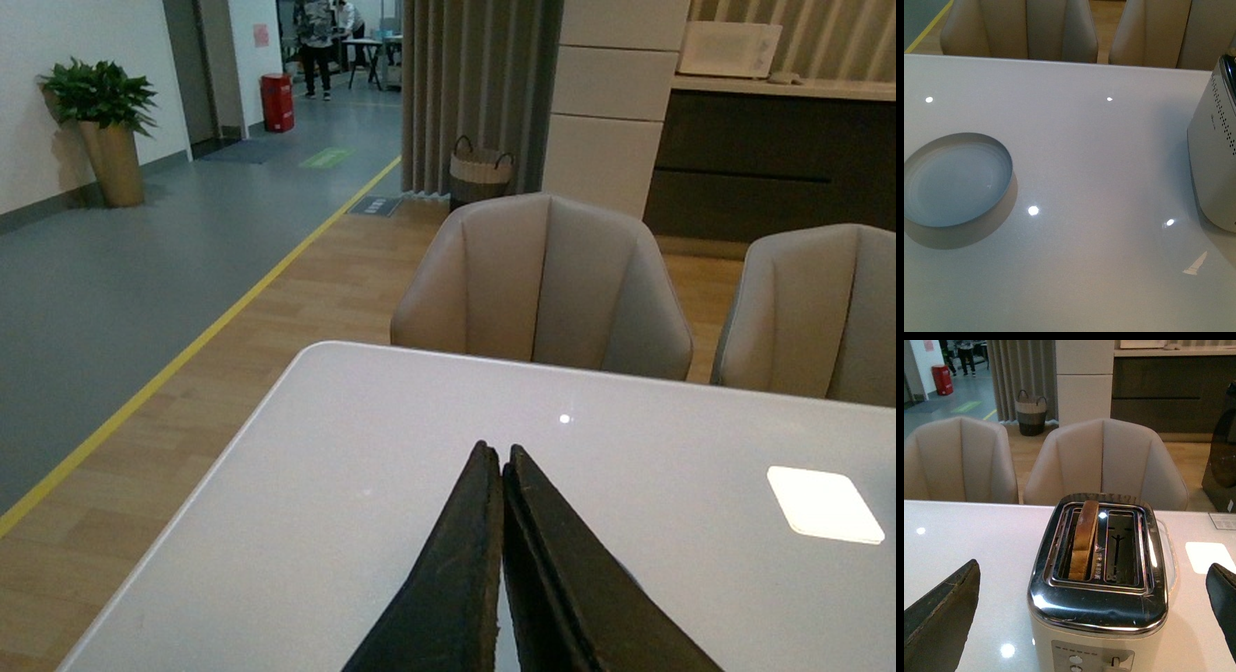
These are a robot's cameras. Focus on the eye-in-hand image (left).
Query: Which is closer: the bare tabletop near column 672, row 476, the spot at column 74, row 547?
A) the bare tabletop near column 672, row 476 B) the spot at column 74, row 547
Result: A
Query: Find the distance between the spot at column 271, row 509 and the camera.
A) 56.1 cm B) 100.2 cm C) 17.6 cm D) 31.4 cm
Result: A
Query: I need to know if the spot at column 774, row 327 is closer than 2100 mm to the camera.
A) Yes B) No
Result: A
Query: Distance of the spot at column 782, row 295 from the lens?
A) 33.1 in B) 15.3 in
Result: A
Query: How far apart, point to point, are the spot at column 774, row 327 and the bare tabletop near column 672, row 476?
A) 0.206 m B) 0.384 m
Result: B
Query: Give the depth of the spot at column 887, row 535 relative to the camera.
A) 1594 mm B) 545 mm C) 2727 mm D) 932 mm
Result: B
